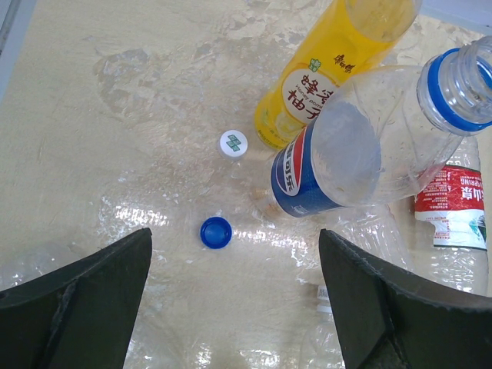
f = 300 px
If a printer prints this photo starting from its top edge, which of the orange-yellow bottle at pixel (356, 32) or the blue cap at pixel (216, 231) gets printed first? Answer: the orange-yellow bottle
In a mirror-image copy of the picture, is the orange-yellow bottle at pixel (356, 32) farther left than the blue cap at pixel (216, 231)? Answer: yes
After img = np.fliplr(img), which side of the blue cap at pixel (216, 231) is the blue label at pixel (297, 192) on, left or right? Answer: left
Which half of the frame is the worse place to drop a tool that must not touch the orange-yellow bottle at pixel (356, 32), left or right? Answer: right
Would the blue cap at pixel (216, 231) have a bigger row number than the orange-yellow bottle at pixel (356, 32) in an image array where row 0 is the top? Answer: yes
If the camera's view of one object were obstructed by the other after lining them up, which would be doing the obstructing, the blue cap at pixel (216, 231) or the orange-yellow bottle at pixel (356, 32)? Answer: the orange-yellow bottle
